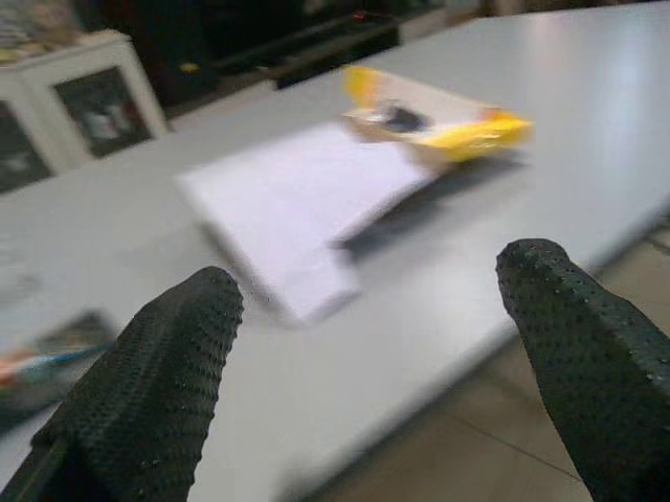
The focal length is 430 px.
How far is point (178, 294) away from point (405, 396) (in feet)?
0.361

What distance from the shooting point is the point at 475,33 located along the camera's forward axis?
788 mm

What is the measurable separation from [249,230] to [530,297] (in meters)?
0.182

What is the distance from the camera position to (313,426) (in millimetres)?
161

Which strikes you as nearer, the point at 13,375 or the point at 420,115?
the point at 13,375

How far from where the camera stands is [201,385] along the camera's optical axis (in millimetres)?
76

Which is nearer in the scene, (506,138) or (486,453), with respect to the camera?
(506,138)

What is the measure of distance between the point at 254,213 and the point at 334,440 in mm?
142

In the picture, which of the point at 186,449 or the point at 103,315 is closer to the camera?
the point at 186,449

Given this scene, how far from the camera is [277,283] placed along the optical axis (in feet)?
0.725

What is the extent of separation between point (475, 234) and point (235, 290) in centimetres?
17.4

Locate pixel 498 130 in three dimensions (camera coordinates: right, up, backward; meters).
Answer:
(0.110, 0.084, -0.293)

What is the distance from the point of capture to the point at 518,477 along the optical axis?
76.8 cm

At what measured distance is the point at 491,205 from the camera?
0.861ft

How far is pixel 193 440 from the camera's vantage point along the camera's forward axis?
7.1 centimetres

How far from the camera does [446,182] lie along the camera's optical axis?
30.0 cm

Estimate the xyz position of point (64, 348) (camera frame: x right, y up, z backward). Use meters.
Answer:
(-0.152, -0.054, -0.234)

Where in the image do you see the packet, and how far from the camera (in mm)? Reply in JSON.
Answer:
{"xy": [439, 120], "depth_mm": 341}

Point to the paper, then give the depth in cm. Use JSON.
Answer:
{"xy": [292, 199], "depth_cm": 25.9}
